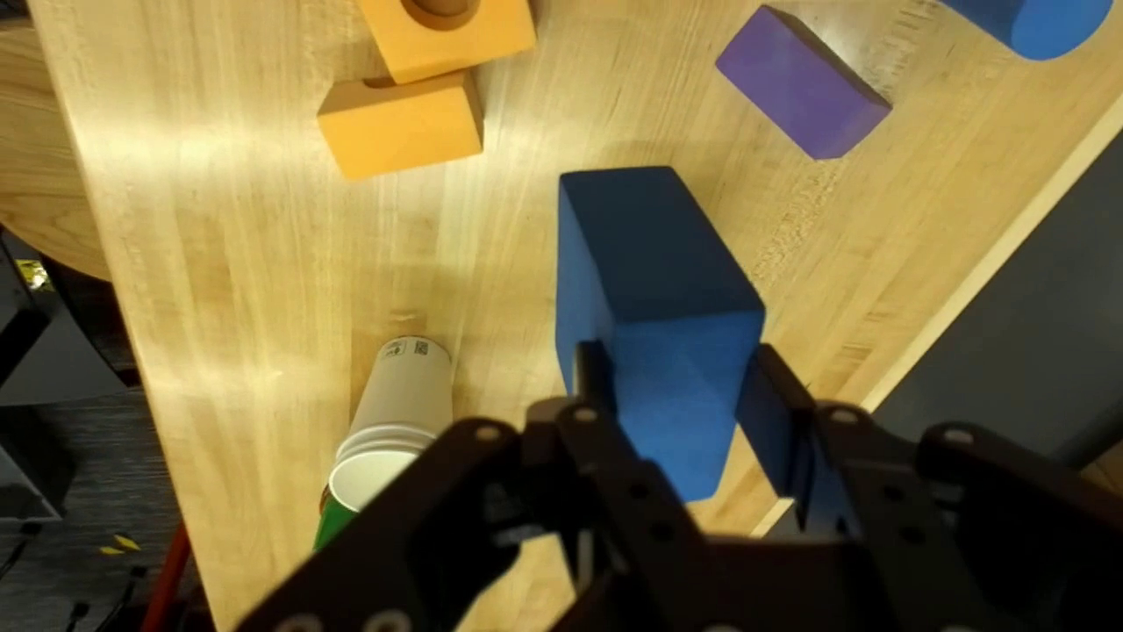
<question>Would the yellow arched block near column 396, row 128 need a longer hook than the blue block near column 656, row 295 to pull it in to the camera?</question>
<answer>yes</answer>
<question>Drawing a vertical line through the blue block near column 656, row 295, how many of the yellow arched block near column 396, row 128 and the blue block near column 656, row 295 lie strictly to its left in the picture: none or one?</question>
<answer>one</answer>
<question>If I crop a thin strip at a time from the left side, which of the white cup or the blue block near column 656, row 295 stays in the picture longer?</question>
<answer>the blue block</answer>
